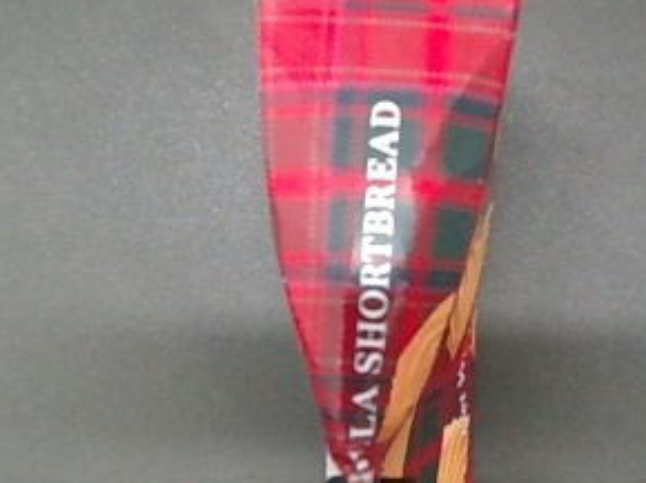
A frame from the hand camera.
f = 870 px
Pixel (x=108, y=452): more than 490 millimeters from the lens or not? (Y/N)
N

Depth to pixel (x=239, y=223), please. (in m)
Pixel (x=239, y=223) sits about 0.245 meters away.

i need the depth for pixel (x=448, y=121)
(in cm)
Close to 13.2 centimeters.

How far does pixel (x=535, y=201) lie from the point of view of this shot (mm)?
Approximately 236 millimeters.

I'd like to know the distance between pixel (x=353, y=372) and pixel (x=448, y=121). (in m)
Estimated: 0.041 meters.

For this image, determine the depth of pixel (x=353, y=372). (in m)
Somewhere near 0.133 meters.

